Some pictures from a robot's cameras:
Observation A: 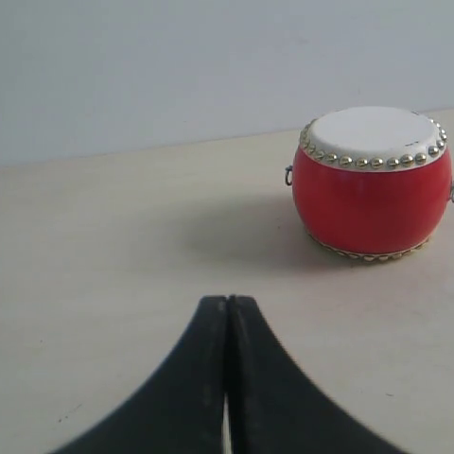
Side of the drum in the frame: right.
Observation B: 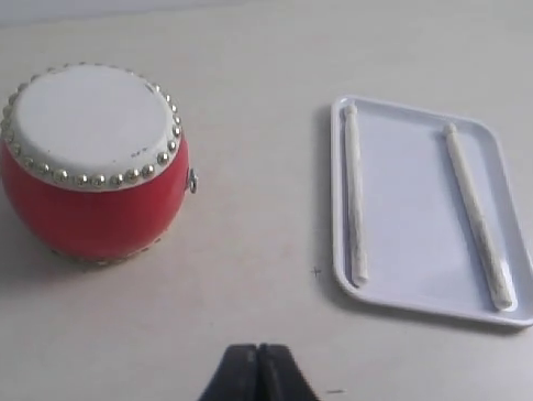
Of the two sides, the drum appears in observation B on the left.
